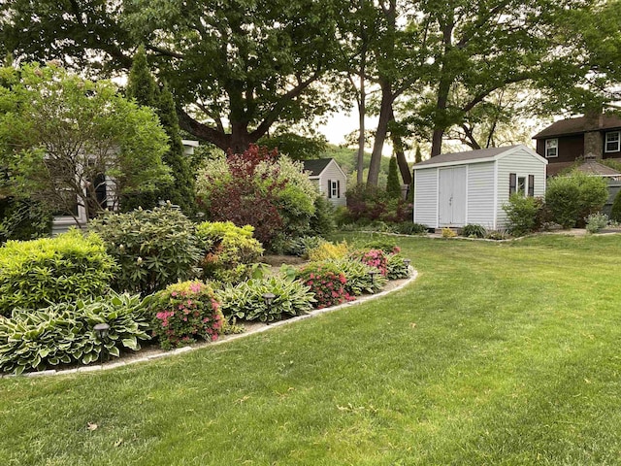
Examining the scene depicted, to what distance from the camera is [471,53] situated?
18047 millimetres

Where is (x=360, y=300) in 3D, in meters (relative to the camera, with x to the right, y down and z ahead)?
(0.69, 0.93, 5.61)

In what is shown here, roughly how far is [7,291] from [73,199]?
12.2 ft

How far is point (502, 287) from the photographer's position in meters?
6.02

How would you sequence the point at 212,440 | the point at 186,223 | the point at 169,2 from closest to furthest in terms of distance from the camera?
the point at 212,440 < the point at 186,223 < the point at 169,2

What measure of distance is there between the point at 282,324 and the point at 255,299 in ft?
1.70

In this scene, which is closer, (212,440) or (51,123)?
(212,440)

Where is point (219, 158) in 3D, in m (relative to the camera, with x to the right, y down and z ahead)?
(-2.42, -1.98, 10.88)

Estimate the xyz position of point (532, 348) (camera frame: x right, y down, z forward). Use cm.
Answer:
(193, 100, 355)

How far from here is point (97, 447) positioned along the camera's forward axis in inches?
89.2

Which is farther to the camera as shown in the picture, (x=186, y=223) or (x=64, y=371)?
(x=186, y=223)

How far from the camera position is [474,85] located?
19.0 meters

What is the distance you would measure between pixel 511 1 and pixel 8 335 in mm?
21425

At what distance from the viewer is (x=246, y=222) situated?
793cm

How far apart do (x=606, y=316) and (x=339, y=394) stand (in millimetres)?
3398

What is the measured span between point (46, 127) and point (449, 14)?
55.4 feet

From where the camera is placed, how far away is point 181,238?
4.98m

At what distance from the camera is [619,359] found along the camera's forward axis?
3.29 m

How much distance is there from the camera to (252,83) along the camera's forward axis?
17.0m

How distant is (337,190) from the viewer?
26703 mm

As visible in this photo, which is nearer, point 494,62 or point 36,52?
point 36,52

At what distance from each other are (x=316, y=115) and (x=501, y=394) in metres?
20.7

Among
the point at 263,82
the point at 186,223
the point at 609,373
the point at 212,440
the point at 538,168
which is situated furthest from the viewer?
the point at 263,82
